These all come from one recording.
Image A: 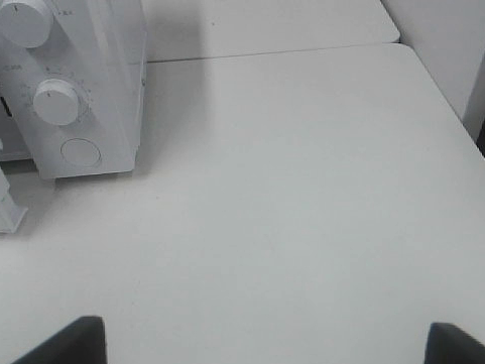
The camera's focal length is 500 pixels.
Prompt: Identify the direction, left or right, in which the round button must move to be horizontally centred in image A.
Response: Right

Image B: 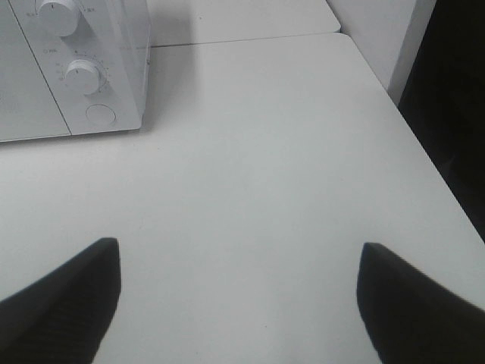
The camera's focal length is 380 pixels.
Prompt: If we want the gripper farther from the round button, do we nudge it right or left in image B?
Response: Right

